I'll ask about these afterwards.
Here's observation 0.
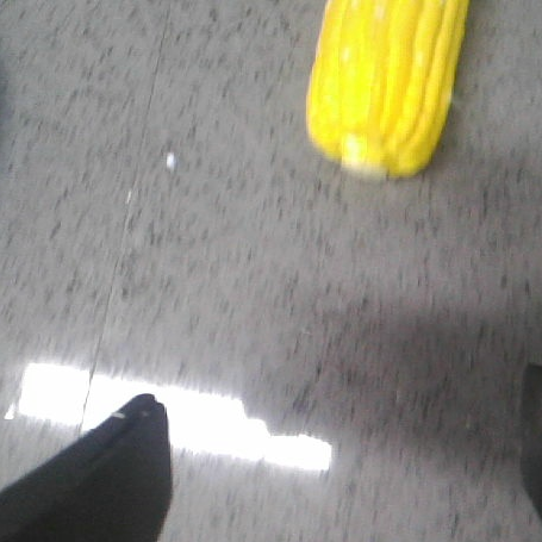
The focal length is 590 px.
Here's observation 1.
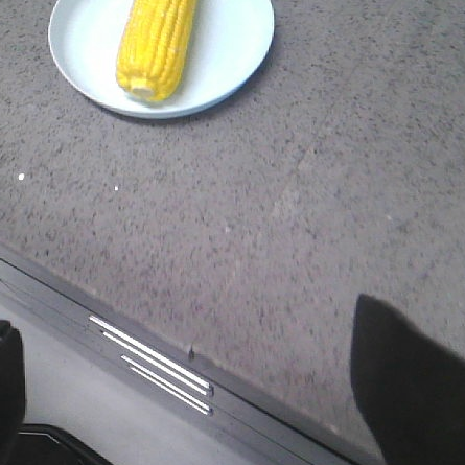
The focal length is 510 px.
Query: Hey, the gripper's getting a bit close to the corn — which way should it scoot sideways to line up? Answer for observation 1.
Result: left
